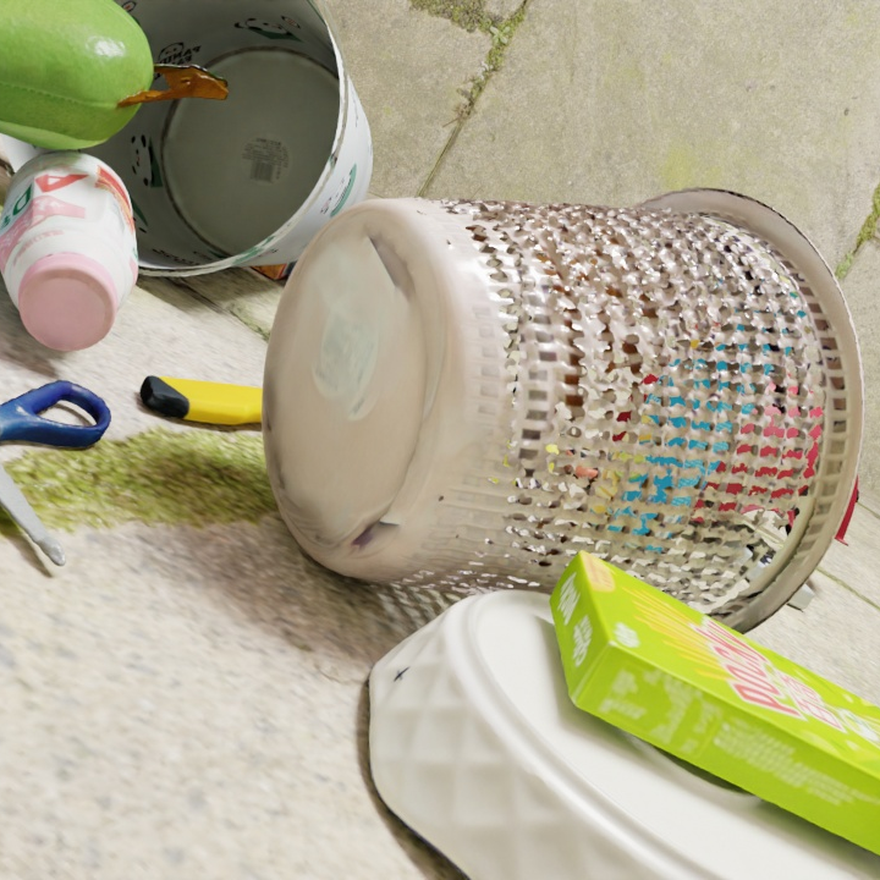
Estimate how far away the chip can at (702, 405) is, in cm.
78.2
